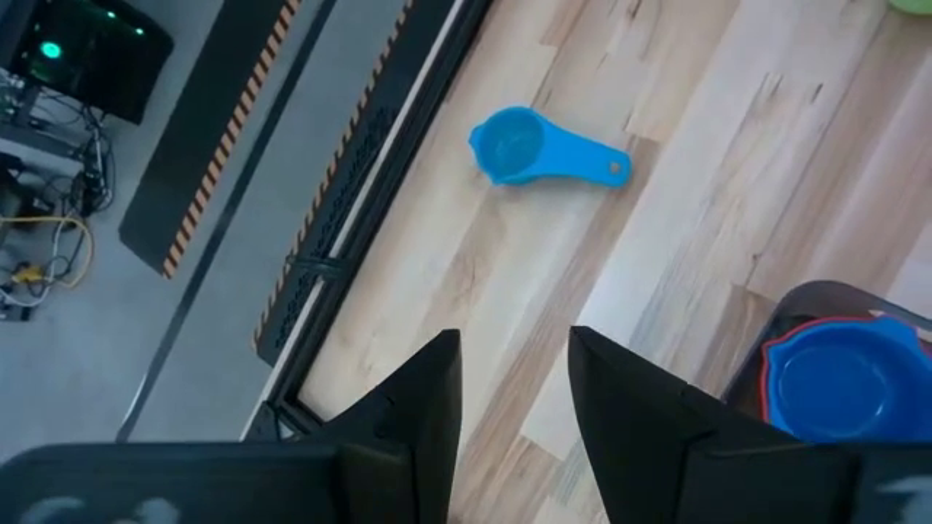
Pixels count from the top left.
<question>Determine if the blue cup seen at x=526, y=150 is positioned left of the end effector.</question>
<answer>no</answer>
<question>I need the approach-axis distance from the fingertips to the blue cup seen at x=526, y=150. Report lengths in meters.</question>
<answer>About 0.339 m.</answer>
